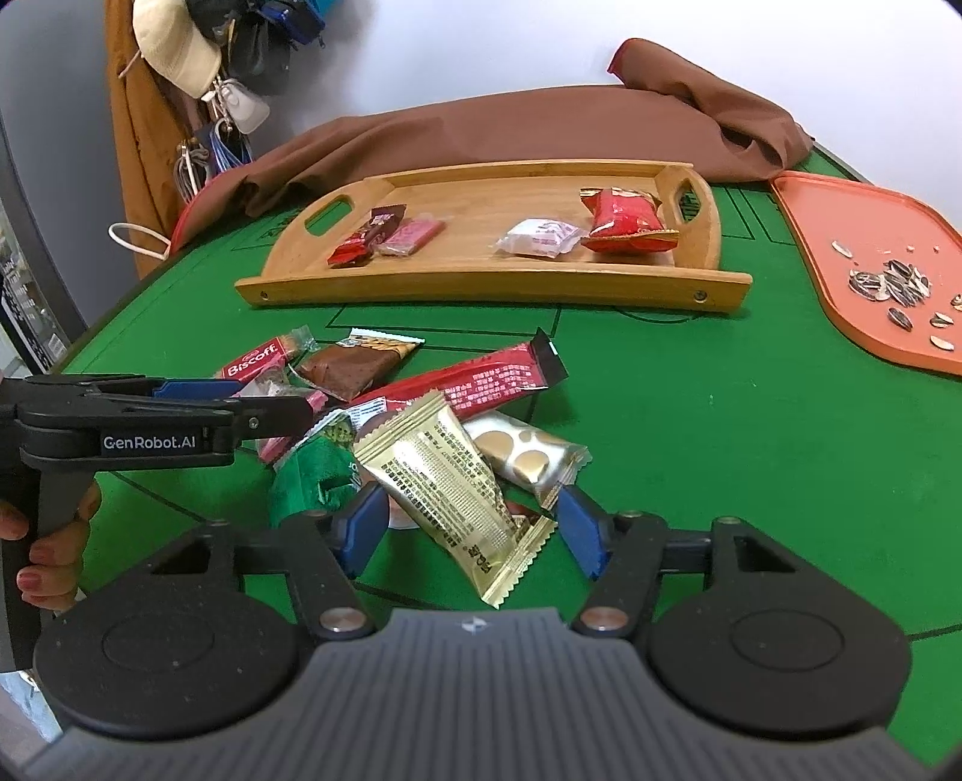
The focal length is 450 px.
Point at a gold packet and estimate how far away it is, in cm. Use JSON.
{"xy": [422, 456], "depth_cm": 13.8}
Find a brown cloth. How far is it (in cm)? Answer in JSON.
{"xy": [673, 112], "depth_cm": 45.8}
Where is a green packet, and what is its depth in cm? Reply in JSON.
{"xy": [315, 476], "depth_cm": 16.7}
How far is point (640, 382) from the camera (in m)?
0.214
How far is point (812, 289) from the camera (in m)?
0.248
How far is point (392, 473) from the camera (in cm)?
13.3
